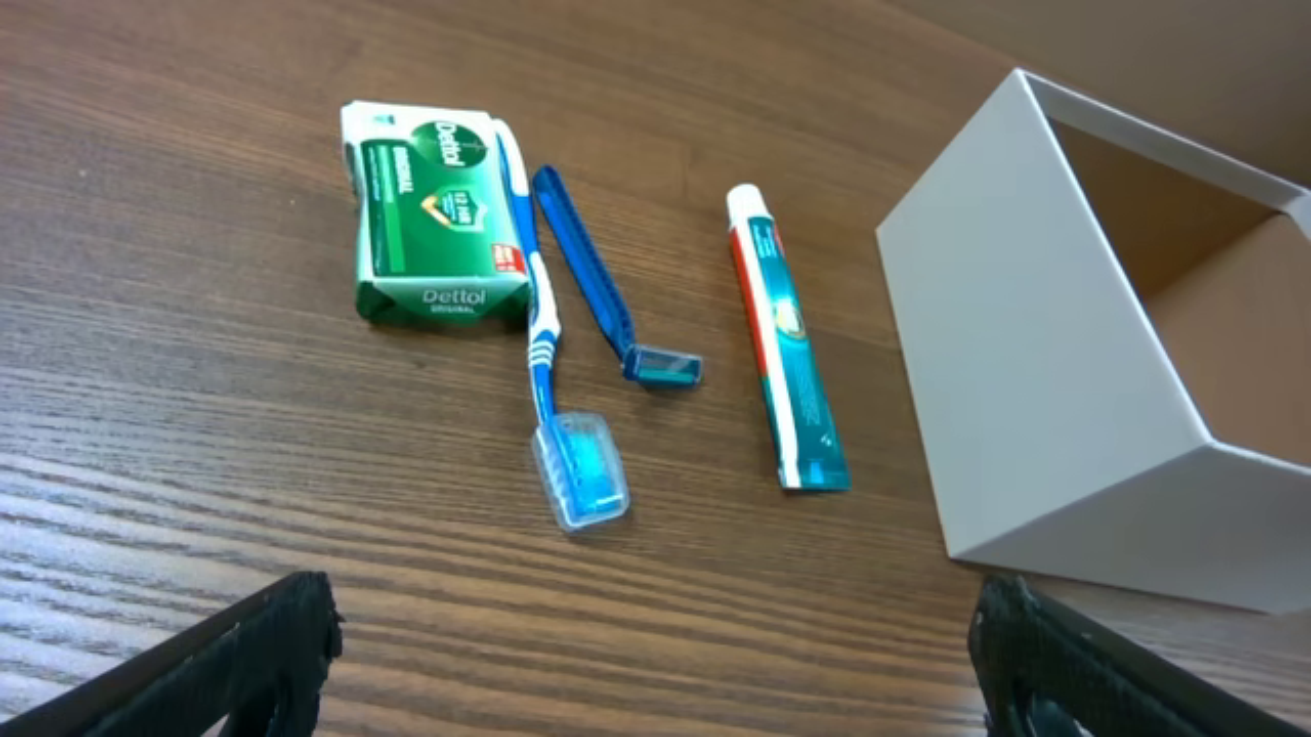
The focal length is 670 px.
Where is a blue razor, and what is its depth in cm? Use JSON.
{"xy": [658, 367], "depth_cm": 24.6}
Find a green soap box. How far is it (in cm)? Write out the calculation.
Pixel: (439, 254)
Opposite edges: (361, 216), (506, 203)
Apparent span = √((506 − 361)² + (216 − 203)²) = 146 px
Actual span ≈ 4.8 cm
Distance = focal length × actual span ÷ apparent span = 670 × 4.8 ÷ 146 = 22.0 cm
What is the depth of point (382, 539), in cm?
19.1
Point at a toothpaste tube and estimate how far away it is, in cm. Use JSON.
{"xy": [812, 463], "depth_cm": 24.7}
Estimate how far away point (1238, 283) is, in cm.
34.4
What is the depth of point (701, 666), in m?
0.20
